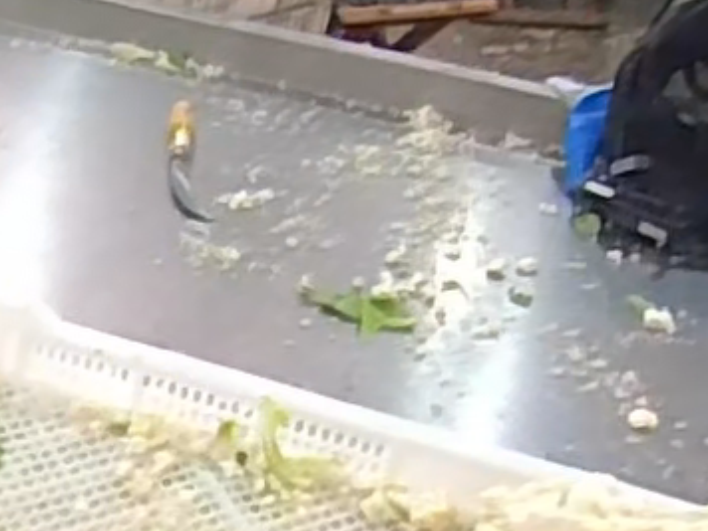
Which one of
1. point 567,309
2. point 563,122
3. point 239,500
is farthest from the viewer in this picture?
point 563,122

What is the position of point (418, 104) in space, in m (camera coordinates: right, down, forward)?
(0.062, -0.162, 1.293)

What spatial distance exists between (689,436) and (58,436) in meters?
0.449

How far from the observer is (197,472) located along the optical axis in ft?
2.603

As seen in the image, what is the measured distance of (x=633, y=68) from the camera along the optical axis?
1170 millimetres

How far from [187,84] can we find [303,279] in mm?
333

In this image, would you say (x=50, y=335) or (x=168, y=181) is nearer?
(x=50, y=335)

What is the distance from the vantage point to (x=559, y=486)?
2.519ft

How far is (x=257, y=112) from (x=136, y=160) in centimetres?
16.6

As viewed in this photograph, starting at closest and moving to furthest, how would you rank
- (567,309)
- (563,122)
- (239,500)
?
(239,500) → (567,309) → (563,122)

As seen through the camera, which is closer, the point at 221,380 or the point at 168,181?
the point at 221,380

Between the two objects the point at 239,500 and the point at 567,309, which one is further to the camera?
the point at 567,309

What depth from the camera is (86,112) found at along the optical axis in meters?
1.168

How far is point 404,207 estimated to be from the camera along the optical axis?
1.136 m

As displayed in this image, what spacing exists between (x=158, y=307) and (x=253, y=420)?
0.184m

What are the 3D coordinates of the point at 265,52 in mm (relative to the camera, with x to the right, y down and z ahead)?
(-96, -228, 1350)

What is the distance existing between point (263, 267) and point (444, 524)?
31.2 cm

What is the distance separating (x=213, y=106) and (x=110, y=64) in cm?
12.3

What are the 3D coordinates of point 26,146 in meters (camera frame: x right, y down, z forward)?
(-0.293, -0.108, 1.102)

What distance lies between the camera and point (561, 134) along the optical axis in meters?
1.251

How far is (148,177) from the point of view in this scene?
109.7 centimetres

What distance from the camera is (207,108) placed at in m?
1.222

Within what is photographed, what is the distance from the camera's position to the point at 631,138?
3.780 ft
